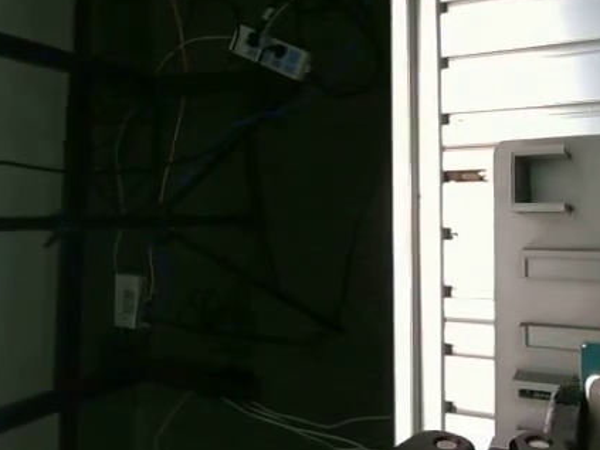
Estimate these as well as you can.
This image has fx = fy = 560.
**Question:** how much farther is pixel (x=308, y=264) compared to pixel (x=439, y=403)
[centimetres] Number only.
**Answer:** 89

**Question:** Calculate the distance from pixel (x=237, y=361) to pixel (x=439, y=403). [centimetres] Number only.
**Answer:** 102

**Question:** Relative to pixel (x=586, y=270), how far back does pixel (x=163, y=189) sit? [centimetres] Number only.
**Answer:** 110

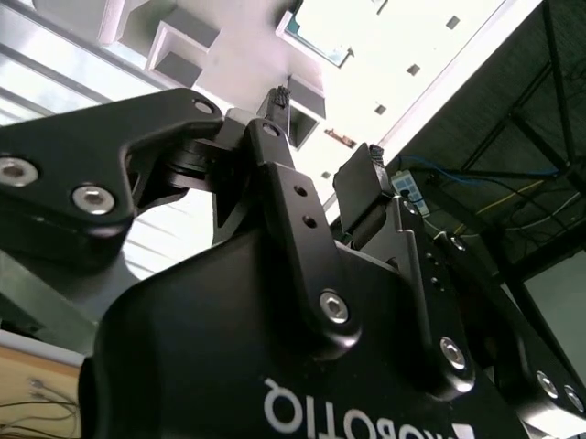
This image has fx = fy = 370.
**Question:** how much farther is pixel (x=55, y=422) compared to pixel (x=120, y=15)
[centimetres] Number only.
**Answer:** 95

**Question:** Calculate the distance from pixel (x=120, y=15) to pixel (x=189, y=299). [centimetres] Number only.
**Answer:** 12

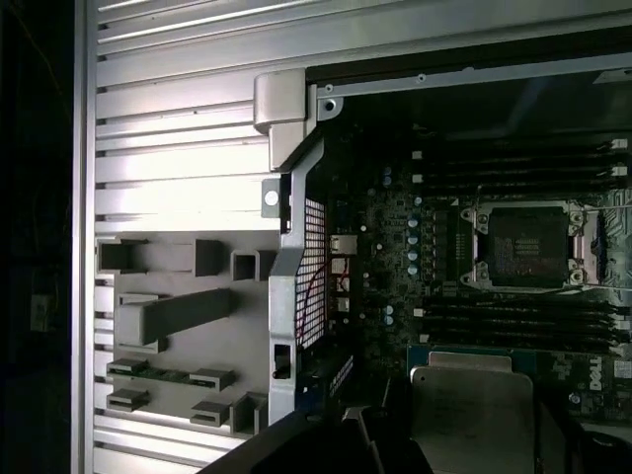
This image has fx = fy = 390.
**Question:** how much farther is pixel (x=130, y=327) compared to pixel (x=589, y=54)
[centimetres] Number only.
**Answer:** 10

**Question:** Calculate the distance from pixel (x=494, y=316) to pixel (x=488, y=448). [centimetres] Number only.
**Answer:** 20

